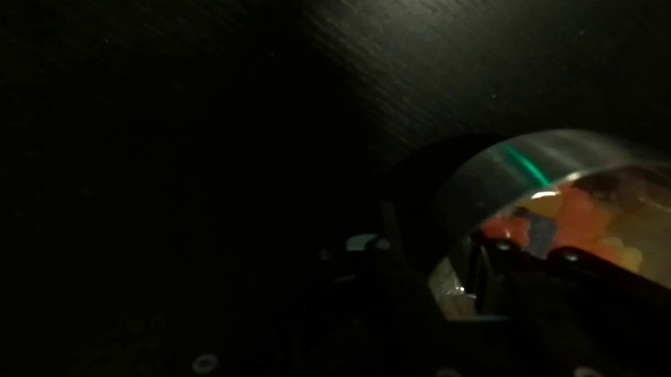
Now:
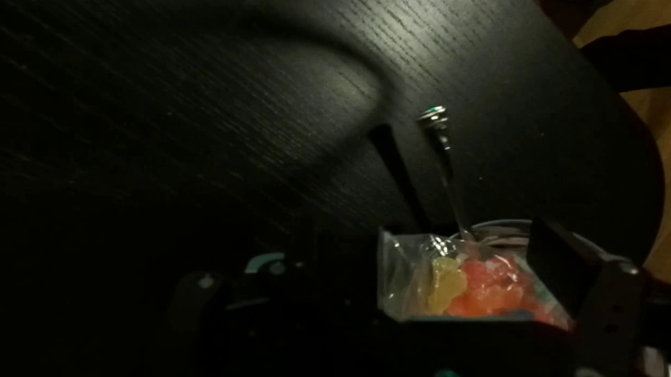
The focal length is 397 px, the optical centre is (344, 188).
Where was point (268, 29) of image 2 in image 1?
out of view
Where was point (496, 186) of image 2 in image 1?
[513, 104]
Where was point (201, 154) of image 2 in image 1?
[151, 85]
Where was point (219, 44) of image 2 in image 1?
out of view
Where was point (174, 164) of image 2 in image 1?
[124, 98]
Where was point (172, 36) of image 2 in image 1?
out of view
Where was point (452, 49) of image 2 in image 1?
out of view
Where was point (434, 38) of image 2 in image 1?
out of view
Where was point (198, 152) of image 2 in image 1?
[147, 82]
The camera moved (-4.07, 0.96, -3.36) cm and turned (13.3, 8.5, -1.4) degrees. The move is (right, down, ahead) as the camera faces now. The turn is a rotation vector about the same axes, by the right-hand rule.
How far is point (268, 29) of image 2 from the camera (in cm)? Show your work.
Same point in image 1: out of view, so can't triangulate
Estimated depth: about 20.7 cm
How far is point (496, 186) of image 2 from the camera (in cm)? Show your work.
Same point in image 1: (513, 104)
Lens distortion: small
Without the rotation = (513, 104) rotated by (-13.3, -8.5, 1.4) degrees = (445, 202)
Disparity in x = 445 - 496 = -51 px
Pixels from centre = 445 - 344 = 101 px
Depth = (focal length * move right - pixels from centre * move ahead) / disparity = (397 * (-4.07) - 101 * (-3.36)) / (-51) = (-1615.79 - (-339.36)) / (-51) = -1276.43 / (-51) = 25.0 cm
